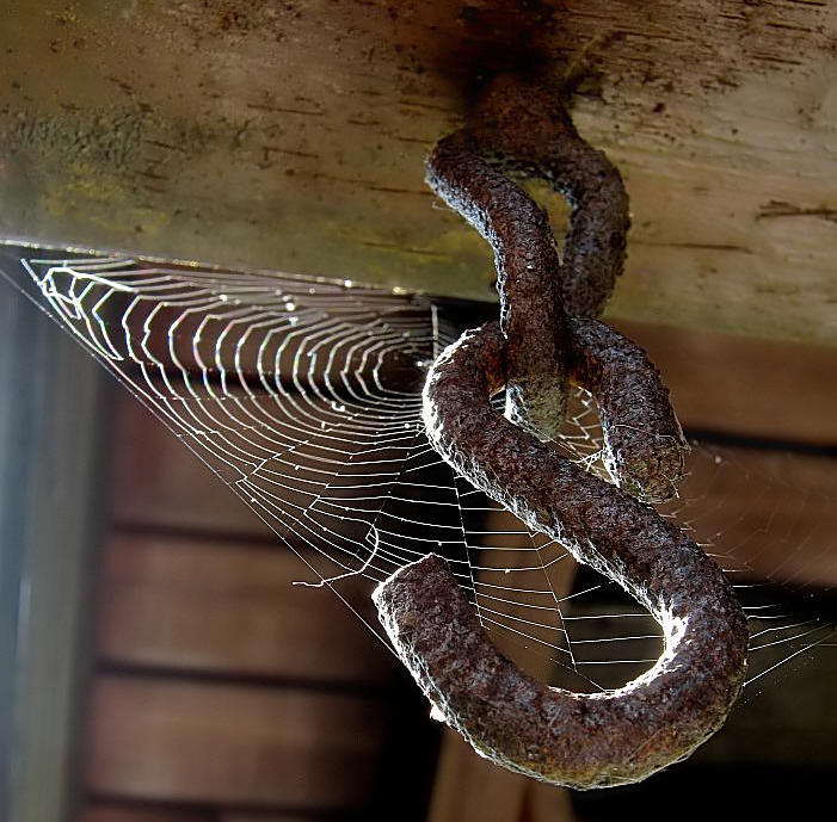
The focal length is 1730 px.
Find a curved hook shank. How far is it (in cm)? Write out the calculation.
Location: (594, 542)
Endpoints: (432, 370), (654, 767)
Size in pixels = √((654 - 432)² + (767 - 370)²) = 455 px
True size ≈ 8.0 cm
Depth = focal length × true size / size in pixels = 1730 × 8.0 / 455 = 30.4 cm
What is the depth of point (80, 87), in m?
0.41
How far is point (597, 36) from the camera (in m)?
0.39
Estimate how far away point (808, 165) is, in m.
0.43
